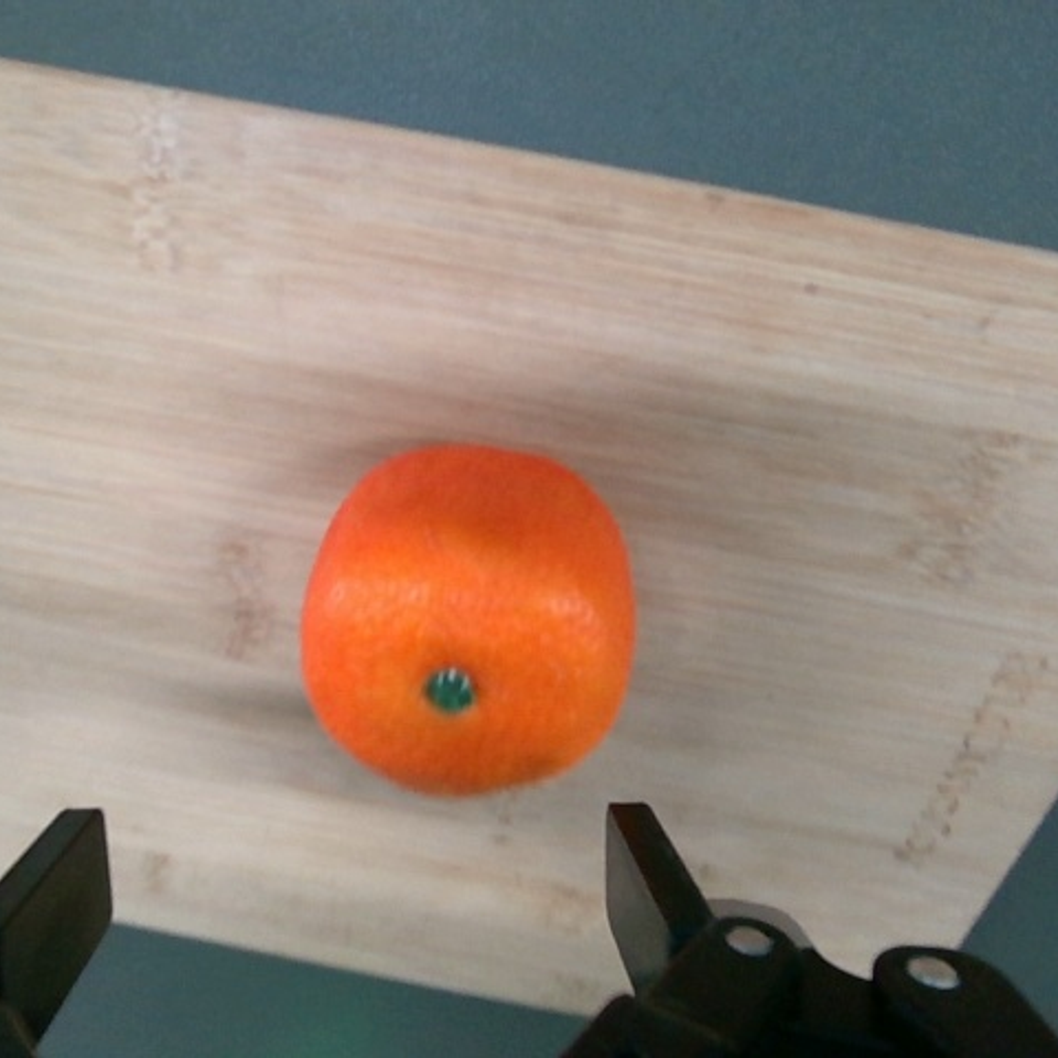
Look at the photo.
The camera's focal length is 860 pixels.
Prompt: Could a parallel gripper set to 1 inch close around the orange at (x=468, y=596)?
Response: Nope.

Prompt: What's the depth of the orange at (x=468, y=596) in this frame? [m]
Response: 0.150

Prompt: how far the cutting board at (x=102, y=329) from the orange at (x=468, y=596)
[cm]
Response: 10.3

